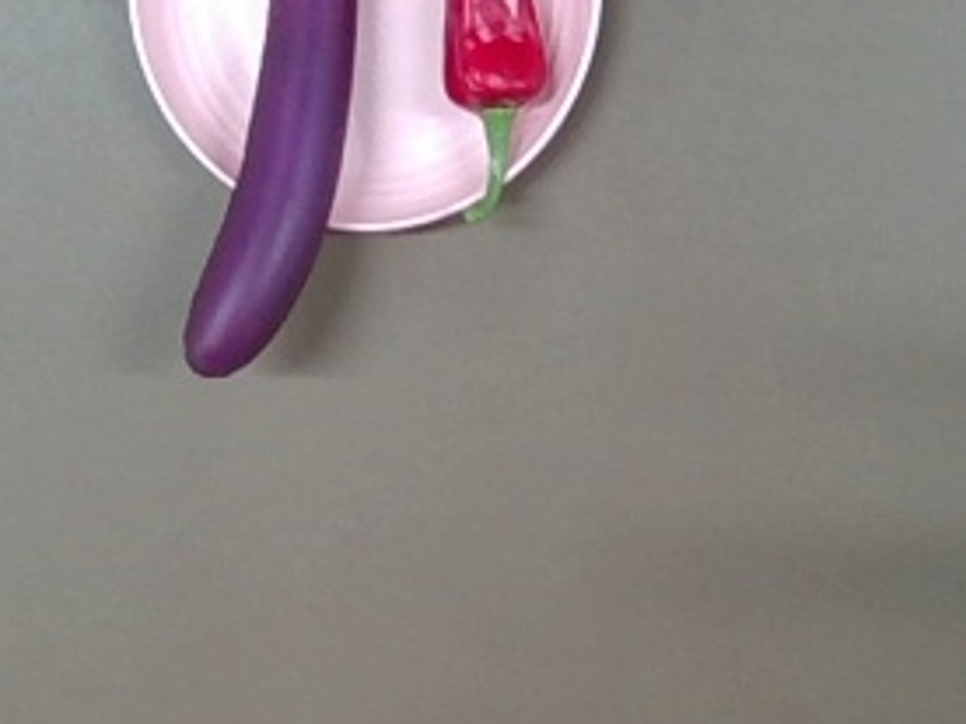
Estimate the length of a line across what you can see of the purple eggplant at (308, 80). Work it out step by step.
Real span ≈ 3.6 cm
Edge pixels: (262, 70), (351, 89)
Span in pixels = √((351 - 262)² + (89 - 70)²) = 91 px
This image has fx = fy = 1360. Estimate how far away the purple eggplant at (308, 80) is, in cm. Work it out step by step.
Distance from the camera = focal length · real span / span in pixels = 1360 · 3.6 / 91 = 53.8 cm
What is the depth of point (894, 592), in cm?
62.3
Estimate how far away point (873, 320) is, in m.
0.601
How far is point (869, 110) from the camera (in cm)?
58.4
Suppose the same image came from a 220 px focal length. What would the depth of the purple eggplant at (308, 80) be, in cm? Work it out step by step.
Distance from the camera = focal length · real span / span in pixels = 220 · 3.6 / 91 = 8.7 cm
